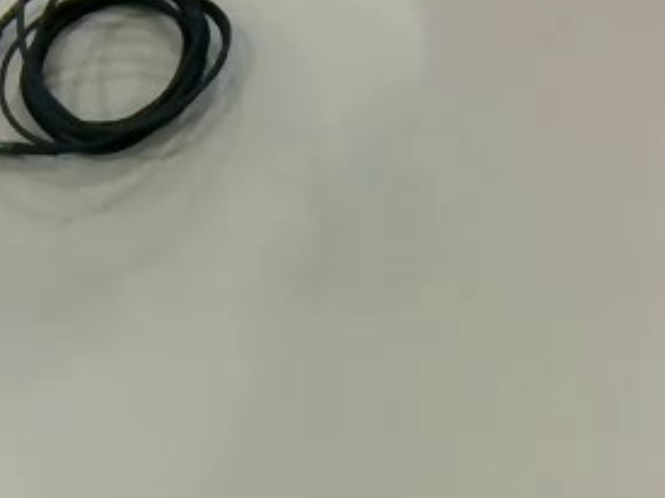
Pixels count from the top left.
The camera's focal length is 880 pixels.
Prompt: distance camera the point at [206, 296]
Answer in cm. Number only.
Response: 48

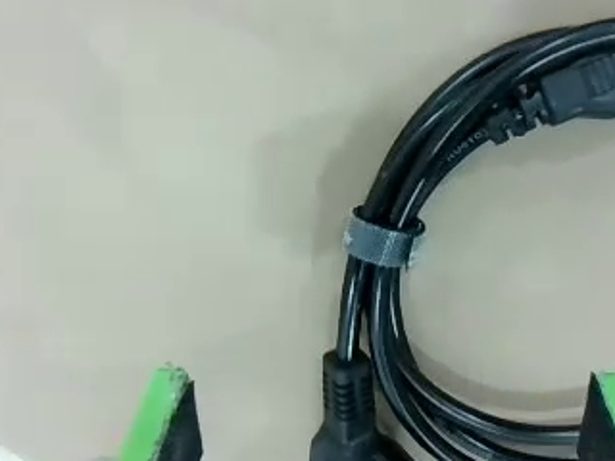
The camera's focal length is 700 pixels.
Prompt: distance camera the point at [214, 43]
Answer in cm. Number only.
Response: 19

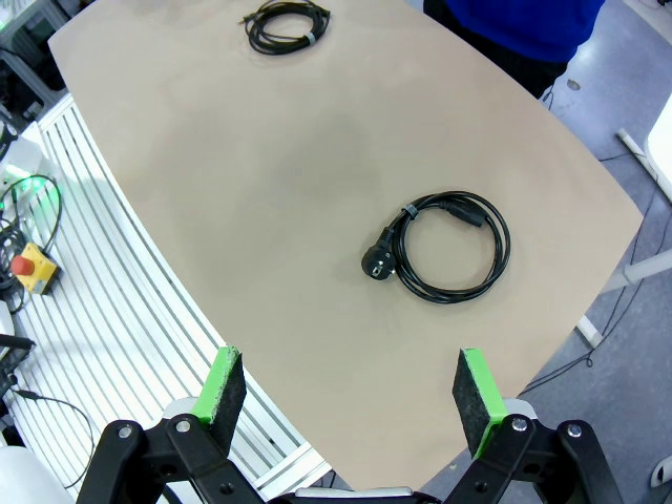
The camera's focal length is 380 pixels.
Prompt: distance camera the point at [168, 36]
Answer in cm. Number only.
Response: 59

